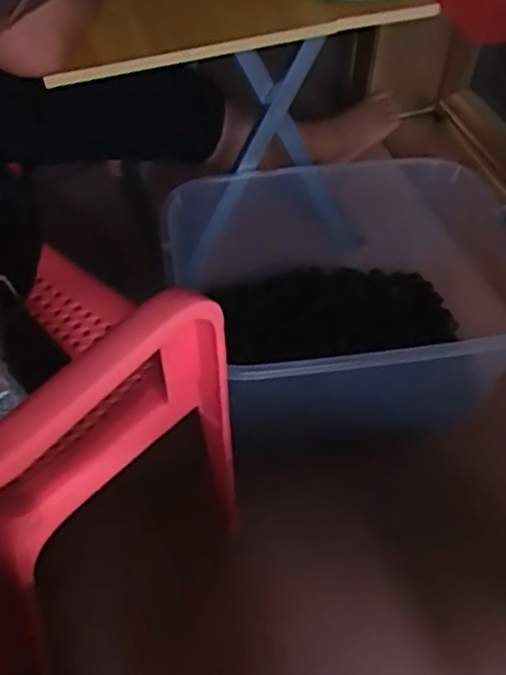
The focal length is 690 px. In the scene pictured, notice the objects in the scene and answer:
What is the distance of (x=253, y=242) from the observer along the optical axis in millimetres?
1074

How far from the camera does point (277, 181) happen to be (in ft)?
3.296

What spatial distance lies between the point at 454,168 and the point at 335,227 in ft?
0.666

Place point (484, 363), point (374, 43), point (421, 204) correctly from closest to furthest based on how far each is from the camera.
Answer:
point (484, 363)
point (421, 204)
point (374, 43)

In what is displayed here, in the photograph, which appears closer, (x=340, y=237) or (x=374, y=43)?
(x=340, y=237)

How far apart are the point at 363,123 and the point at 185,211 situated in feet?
1.644

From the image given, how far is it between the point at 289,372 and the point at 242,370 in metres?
0.054

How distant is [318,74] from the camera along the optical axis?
1.289 m

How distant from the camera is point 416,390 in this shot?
0.844 m

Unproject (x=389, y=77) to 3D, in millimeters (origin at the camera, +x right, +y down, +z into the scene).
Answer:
(281, -536, 1395)

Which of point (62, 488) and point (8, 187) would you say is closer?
point (62, 488)

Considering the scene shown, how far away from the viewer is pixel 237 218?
1.029 m

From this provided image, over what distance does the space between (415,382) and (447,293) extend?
31.6 cm

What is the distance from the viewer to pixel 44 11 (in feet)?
1.841

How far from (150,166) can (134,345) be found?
2.520ft

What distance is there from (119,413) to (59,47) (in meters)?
0.338

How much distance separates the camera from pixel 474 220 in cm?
103.2

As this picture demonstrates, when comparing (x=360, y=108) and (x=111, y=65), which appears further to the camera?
(x=360, y=108)

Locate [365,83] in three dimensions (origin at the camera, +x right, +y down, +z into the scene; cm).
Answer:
(23.3, -52.8, 140.4)

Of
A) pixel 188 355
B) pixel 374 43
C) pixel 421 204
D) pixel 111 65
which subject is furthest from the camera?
pixel 374 43

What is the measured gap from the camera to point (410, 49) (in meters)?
1.340

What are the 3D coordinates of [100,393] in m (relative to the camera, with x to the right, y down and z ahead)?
(-0.102, 0.037, 0.460)

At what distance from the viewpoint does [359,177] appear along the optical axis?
1.032 meters
